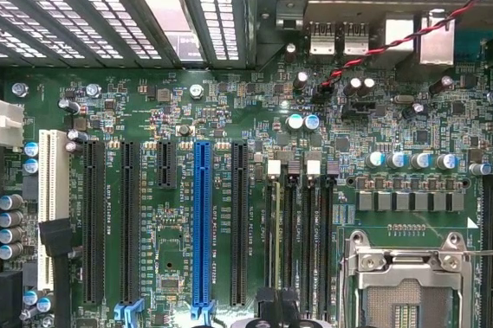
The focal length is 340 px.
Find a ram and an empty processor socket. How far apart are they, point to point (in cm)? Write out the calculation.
Ram: at (277, 233), depth ≈ 19.1 cm
Empty processor socket: at (405, 308), depth ≈ 19.3 cm
Difference in the image plane ≈ 8.5 cm
Depth difference = 19.3 − 19.1 = 0.2 cm
Distance = √(difference in the image plane² + depth difference²) = √(8.5² + 0.2²) = 8.5 cm
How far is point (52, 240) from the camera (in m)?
0.17
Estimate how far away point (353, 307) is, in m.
0.19
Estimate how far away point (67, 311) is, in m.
0.19
